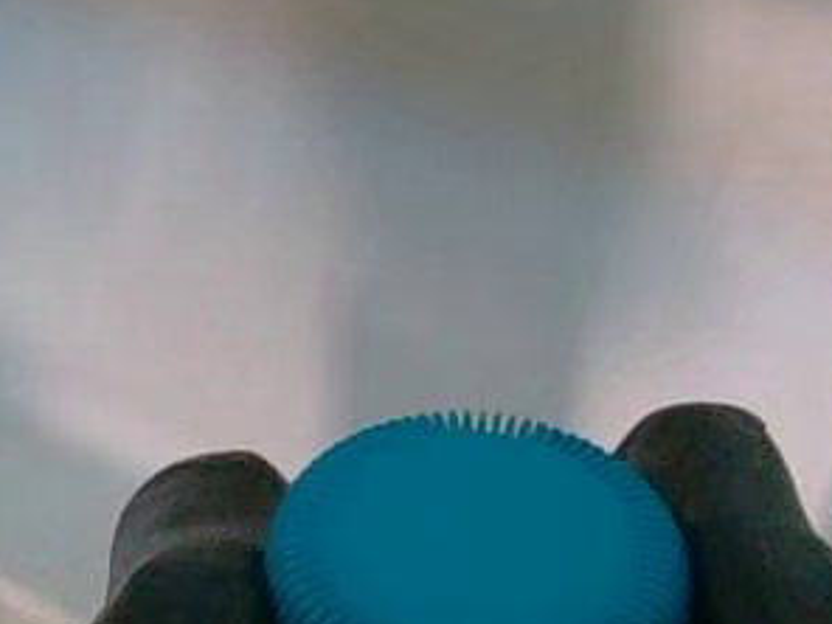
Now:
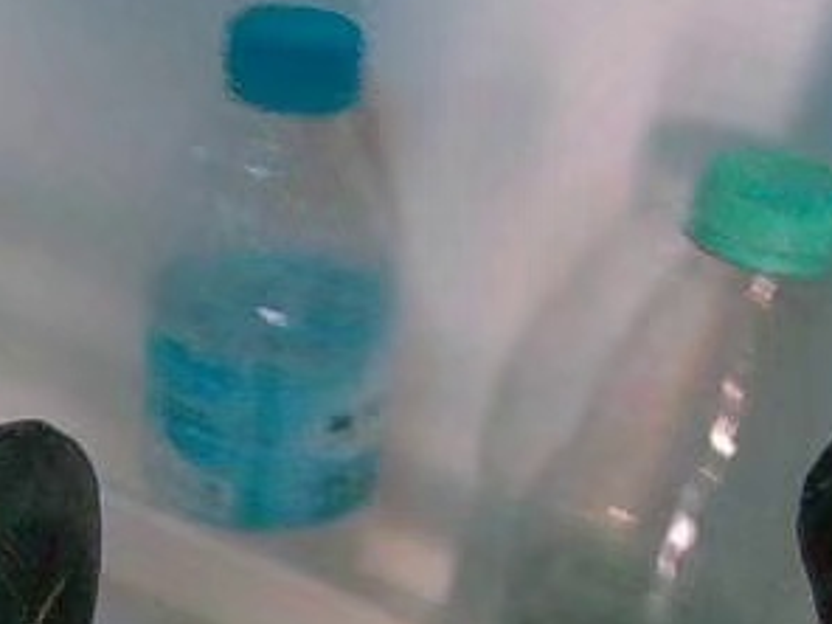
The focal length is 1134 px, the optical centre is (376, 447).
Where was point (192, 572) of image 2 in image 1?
out of view
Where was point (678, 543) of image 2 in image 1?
out of view
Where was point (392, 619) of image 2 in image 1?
out of view
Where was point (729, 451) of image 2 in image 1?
out of view
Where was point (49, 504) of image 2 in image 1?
on the gripper
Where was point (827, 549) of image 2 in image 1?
on the gripper
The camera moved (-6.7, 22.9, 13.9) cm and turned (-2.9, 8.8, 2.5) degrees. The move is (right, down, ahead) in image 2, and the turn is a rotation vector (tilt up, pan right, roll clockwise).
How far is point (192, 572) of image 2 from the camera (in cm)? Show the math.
Match in image 1: out of view, so can't triangulate
Depth by eye ≈ 26.7 cm
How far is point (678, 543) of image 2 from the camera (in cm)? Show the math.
Match in image 1: out of view, so can't triangulate
Depth by eye ≈ 26.8 cm
